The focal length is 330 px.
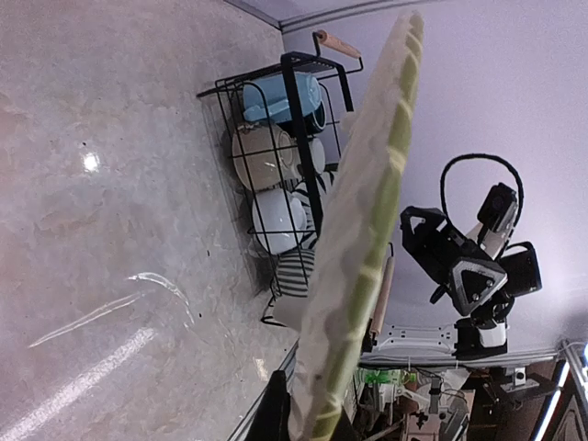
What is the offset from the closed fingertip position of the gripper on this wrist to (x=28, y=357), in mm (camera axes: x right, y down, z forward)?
(-225, 64, 97)

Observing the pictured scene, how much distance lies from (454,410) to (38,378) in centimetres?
112.7

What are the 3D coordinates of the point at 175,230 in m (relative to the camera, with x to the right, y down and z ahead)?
(-0.147, 0.011, 0.381)

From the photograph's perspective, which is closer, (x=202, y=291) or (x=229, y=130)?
(x=202, y=291)

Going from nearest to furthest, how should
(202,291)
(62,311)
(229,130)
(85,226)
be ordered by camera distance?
(62,311)
(85,226)
(202,291)
(229,130)

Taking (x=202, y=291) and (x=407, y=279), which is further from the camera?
(x=407, y=279)

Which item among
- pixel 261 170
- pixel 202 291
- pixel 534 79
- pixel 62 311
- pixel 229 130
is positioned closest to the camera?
pixel 62 311

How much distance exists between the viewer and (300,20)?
734 millimetres

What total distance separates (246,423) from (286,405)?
497 mm

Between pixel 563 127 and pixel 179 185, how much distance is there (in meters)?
0.85

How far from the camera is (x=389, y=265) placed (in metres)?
0.68

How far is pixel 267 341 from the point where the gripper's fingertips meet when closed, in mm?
500

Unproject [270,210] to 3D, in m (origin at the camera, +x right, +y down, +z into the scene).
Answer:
(-0.037, -0.015, 0.492)

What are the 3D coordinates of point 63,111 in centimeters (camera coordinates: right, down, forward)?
(-21.9, -10.4, 24.1)

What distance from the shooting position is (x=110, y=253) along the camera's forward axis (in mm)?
290

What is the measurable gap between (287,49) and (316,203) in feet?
1.86

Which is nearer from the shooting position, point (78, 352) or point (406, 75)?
point (406, 75)

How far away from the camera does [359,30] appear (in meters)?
0.72

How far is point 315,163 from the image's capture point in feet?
1.81

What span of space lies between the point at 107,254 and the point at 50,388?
14.5 cm

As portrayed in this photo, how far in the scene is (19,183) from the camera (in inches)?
7.96

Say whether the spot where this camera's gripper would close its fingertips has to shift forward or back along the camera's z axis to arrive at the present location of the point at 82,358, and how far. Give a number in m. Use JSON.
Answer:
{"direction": "forward", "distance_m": 0.147}

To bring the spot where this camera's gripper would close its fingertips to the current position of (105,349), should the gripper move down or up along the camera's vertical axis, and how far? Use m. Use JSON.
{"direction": "down", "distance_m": 0.077}

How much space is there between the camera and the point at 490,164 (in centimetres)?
69.6

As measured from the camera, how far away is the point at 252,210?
19.94 inches

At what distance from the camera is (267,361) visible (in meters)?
0.56

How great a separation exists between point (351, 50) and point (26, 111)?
47.5 cm
